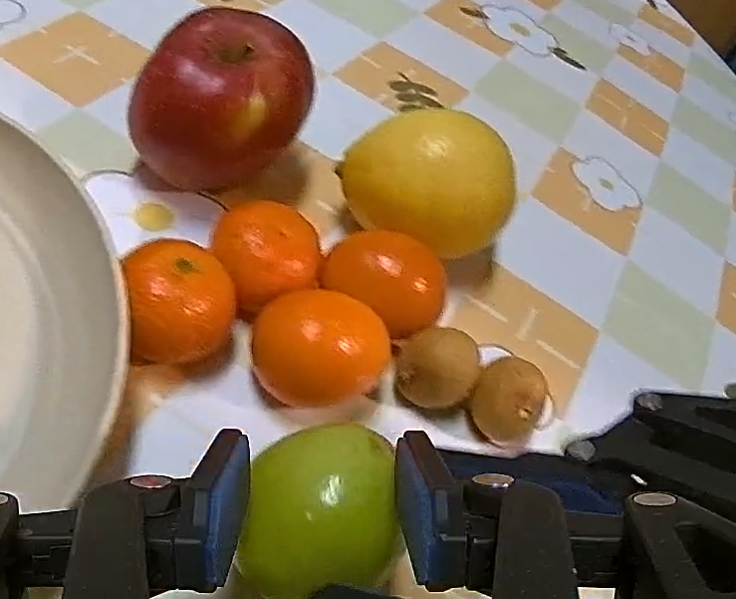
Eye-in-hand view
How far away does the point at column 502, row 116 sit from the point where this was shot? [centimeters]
About 38.0 centimeters.

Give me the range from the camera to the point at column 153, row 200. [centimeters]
Somewhere near 26.1 centimeters.

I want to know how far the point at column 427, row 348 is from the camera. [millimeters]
That's 233 millimeters.

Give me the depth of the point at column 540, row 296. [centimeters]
Depth: 30.3 centimeters.

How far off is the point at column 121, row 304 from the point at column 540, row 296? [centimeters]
roughly 17.5 centimeters

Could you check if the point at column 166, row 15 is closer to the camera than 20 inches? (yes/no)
Yes.

